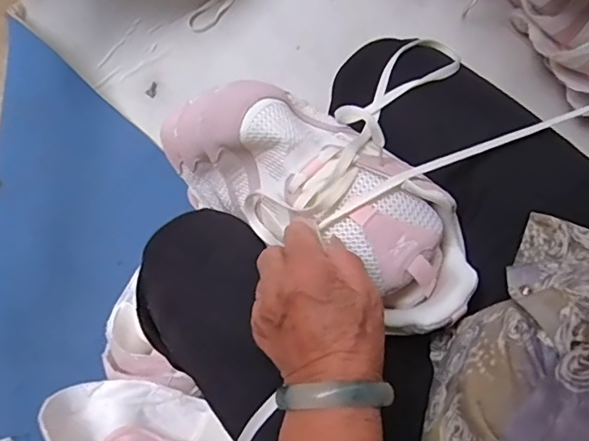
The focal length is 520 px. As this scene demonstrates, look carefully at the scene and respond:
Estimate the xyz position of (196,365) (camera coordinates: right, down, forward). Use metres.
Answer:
(-0.072, 0.107, 0.396)

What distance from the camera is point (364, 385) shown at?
279 mm

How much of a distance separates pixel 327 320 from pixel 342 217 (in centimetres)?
9.6

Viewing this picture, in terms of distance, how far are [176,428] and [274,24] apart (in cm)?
61.5

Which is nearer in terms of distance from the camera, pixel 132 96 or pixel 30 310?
pixel 30 310

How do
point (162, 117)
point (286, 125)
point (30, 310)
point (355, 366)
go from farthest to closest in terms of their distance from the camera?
point (162, 117) > point (30, 310) > point (286, 125) > point (355, 366)

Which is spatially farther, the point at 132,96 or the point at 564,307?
the point at 132,96

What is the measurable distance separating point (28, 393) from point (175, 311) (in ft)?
1.568

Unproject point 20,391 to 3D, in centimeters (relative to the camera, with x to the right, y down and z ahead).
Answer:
(-37.0, 23.0, 73.8)

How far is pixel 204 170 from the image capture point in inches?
17.07

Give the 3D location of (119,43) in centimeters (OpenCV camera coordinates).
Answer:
(-28.4, -29.1, 85.6)

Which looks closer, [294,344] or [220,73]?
[294,344]

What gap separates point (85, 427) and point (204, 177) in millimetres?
308

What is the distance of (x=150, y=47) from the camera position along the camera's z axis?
0.864 m

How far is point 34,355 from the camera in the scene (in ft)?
2.441

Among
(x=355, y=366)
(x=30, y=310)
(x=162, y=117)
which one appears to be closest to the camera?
(x=355, y=366)

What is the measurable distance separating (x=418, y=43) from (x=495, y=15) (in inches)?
19.02

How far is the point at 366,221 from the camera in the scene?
36.2 centimetres

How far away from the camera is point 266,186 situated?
0.388 m

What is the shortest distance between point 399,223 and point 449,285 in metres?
0.066

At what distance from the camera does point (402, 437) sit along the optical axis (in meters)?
0.414

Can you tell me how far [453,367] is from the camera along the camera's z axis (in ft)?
1.149

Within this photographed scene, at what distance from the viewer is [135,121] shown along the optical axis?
0.843 meters
